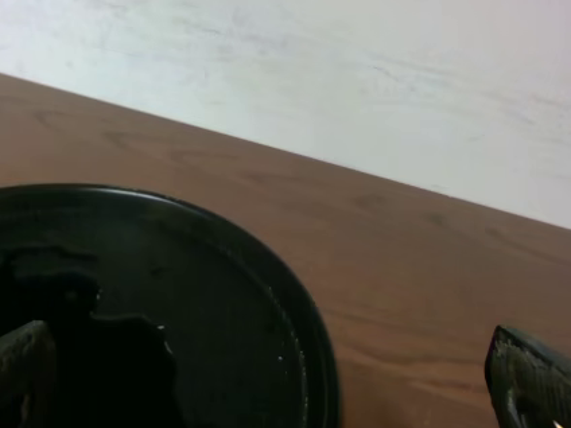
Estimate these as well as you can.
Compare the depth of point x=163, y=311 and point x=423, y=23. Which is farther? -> point x=423, y=23
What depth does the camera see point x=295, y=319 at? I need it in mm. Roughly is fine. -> approximately 332 millimetres
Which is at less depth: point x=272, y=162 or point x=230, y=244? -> point x=230, y=244
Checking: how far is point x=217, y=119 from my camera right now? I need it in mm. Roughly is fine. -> approximately 620 millimetres
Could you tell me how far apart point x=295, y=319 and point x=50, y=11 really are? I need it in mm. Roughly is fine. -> approximately 563 millimetres
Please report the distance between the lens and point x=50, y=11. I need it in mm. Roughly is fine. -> approximately 591 millimetres
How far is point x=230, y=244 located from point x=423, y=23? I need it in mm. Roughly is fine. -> approximately 349 millimetres
